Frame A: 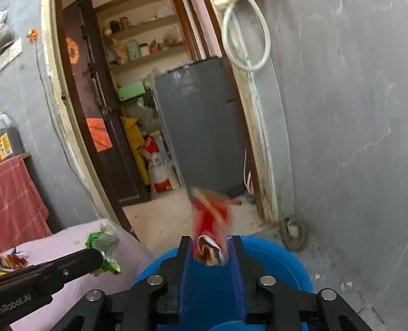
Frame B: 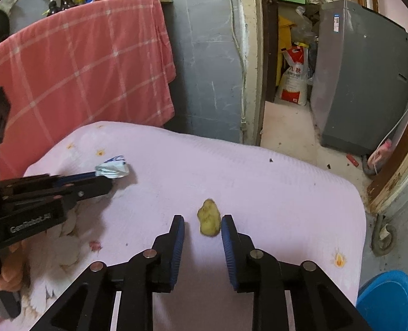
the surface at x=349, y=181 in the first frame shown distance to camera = 18.4 inches
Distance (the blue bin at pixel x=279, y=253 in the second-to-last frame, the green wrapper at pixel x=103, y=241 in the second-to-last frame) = 9.9 inches
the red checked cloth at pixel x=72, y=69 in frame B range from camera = 8.8 inches
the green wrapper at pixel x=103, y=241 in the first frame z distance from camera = 6.0 inches
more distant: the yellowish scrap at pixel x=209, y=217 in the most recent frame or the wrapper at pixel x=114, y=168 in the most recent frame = the wrapper
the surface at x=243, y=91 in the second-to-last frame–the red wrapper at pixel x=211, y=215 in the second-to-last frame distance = 28.0 inches
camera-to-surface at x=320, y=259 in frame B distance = 3.6 inches
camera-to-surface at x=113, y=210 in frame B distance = 5.6 inches
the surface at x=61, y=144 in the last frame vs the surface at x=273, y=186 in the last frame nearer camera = the surface at x=273, y=186 in the last frame
